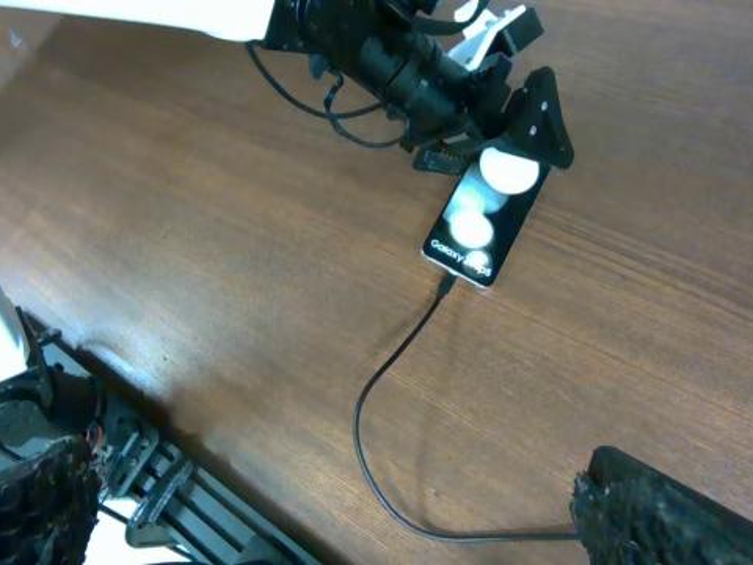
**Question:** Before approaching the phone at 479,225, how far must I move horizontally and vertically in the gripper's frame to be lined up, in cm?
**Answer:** 12.3 right, 7.8 down

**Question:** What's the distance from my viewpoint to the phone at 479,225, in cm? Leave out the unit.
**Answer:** 47.5

